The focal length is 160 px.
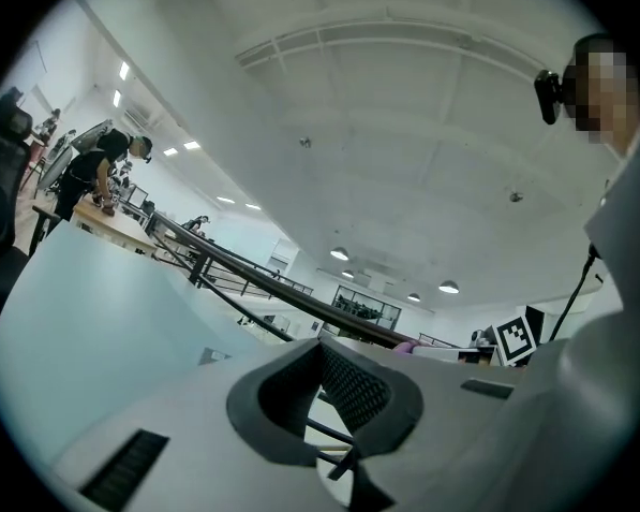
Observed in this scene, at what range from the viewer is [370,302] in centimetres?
630.7

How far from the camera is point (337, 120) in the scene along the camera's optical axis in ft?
6.98

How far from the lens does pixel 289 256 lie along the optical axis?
568.4cm

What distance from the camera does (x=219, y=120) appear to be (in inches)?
67.93

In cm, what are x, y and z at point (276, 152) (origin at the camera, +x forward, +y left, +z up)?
(274.6, 84.8, 197.2)

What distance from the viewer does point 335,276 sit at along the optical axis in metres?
6.91

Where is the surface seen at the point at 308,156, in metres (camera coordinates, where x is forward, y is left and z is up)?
(3.006, 0.247, 2.044)

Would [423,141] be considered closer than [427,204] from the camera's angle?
Yes

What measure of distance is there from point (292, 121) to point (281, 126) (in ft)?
0.80

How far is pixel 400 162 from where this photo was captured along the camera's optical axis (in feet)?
7.54

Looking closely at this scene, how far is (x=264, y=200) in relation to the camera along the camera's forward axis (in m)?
3.22

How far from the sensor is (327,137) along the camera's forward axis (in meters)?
2.49

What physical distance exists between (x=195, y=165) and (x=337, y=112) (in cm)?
507.4

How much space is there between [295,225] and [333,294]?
3535 mm

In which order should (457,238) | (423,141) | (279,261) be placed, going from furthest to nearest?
(279,261)
(457,238)
(423,141)

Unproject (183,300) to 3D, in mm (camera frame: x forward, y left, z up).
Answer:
(615, 632, -206)

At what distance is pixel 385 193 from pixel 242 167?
2.72 meters

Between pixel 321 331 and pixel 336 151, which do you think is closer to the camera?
pixel 336 151

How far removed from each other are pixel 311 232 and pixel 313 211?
73.6 centimetres

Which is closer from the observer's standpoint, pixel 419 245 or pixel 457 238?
pixel 457 238

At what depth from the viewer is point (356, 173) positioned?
290.5 centimetres

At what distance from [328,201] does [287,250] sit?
100.47 inches

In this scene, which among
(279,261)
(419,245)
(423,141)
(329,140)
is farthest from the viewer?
(279,261)
